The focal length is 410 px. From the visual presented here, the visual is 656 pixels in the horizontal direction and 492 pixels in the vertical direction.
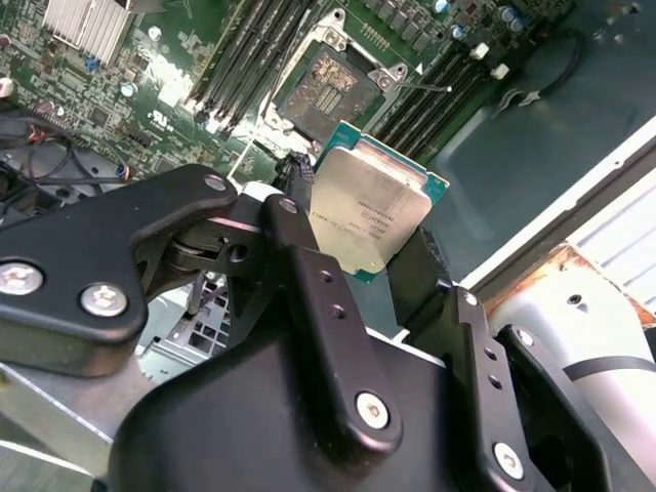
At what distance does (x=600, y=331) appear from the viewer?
1.151ft

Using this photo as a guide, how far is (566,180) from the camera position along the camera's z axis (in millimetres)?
186

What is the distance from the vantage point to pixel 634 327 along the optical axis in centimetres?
36.5

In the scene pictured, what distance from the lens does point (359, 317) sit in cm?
8.4

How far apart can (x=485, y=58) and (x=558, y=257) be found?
21.1 centimetres

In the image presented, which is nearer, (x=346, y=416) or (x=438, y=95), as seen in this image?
(x=346, y=416)

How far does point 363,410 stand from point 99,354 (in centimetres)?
4.1

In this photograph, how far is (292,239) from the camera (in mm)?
101

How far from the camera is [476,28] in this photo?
0.879 feet

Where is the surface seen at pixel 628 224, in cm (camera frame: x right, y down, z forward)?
(28.0, -1.7, 37.2)

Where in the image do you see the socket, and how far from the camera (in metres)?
(320, 91), 0.290 metres

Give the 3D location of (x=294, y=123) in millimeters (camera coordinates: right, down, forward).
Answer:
(-24, -88, 301)

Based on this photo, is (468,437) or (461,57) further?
(461,57)

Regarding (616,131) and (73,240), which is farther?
(616,131)

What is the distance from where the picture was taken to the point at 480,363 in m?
0.092

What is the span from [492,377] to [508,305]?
34.5cm

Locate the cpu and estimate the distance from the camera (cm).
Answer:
(378, 205), 14.8 cm

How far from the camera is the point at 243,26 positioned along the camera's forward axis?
26.8cm

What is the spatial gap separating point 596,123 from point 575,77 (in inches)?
2.04
